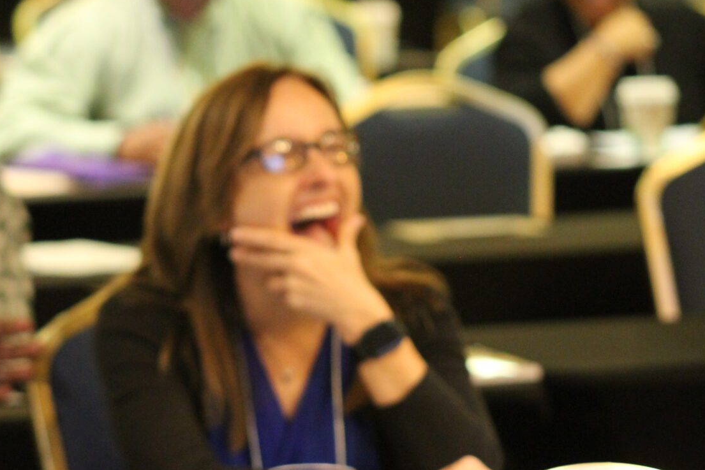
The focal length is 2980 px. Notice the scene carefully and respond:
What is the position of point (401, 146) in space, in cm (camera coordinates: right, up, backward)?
(11, 21, -699)

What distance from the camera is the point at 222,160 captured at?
3.70 metres

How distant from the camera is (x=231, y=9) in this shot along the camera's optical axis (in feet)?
27.6

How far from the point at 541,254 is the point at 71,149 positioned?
179cm

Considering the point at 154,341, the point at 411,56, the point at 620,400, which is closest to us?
the point at 154,341

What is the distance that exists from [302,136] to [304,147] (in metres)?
0.02

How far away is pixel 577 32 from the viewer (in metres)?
9.35

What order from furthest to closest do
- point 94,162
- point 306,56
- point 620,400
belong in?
point 306,56 → point 94,162 → point 620,400

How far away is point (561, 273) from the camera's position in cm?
628

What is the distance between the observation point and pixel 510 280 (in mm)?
6222

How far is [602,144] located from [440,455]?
5.26 m

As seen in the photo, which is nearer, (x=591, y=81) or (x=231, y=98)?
(x=231, y=98)

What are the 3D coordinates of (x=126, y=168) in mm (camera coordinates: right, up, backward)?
(-547, 162, -7222)

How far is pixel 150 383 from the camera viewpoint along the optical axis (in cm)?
355

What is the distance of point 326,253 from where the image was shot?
142 inches

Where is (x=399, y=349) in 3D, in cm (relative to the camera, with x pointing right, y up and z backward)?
(6, -14, -357)

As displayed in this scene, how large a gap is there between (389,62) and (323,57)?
2589 mm

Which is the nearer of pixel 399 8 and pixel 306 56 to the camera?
pixel 306 56

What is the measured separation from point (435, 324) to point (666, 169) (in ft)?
6.24

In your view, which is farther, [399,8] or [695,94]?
[399,8]

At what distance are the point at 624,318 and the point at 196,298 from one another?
85.0 inches

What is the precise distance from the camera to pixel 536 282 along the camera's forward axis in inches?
247

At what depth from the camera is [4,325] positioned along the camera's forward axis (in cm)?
421
